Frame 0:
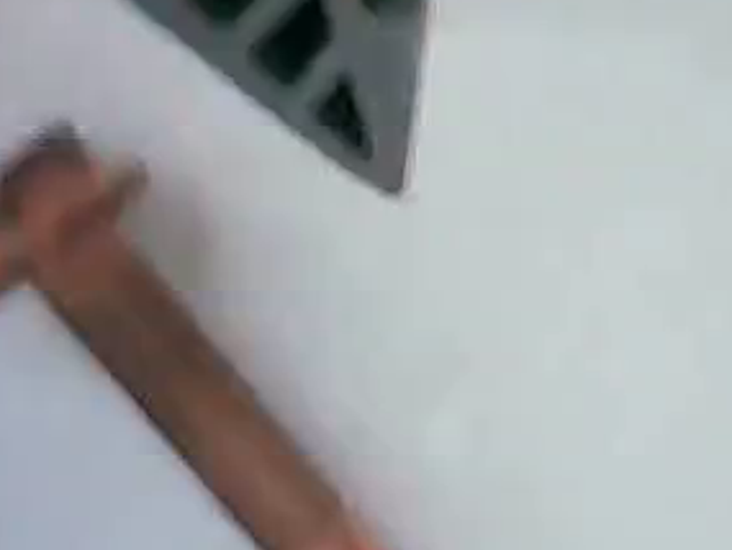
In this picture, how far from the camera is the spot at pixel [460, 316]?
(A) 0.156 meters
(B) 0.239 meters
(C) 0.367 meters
(B)
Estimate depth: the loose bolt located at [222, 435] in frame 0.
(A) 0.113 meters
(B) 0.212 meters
(B)
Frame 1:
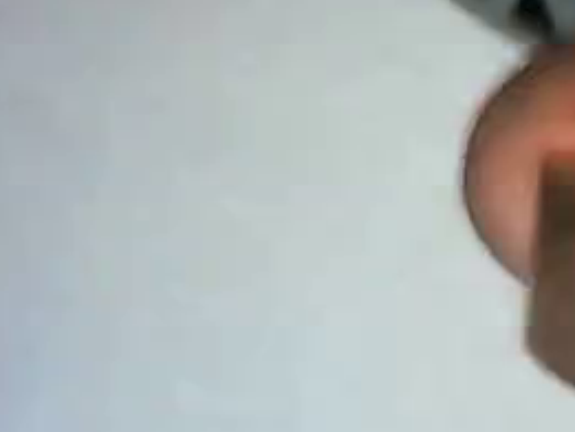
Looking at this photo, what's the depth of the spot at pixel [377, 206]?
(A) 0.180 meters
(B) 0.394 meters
(A)
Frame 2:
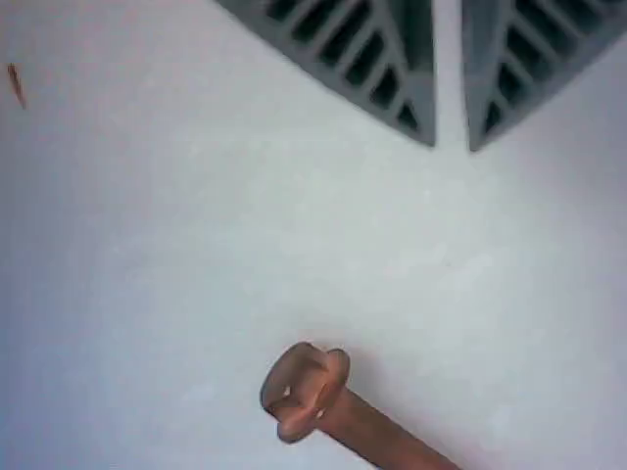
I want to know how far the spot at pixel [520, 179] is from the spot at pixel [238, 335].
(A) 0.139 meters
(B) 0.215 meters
(A)
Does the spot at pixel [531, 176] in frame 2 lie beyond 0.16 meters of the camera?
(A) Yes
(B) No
(A)
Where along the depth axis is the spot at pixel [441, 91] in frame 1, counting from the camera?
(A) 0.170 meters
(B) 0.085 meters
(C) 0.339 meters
(A)
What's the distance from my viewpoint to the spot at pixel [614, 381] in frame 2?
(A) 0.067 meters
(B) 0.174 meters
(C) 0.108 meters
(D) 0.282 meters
(B)
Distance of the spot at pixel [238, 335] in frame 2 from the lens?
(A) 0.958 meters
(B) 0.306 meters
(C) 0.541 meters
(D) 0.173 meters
(D)
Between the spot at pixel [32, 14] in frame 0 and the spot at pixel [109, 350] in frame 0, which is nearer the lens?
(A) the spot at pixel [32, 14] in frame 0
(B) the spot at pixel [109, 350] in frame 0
(B)
